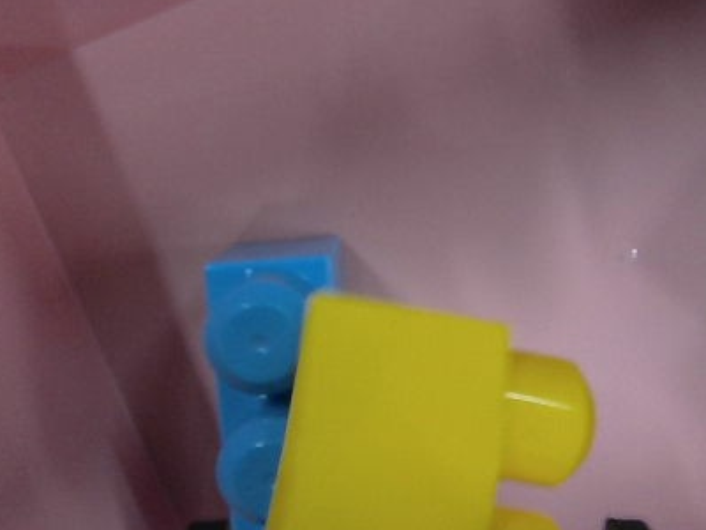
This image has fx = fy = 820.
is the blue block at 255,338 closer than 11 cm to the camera no
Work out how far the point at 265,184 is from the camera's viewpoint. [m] Close to 0.236 m.
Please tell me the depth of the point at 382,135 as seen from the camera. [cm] Roughly 23.3 cm.
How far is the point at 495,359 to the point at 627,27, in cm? I'd say 12.8 cm.
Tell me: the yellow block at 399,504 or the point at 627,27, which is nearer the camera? The yellow block at 399,504 is in front.
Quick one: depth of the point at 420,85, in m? About 0.231 m from the camera.
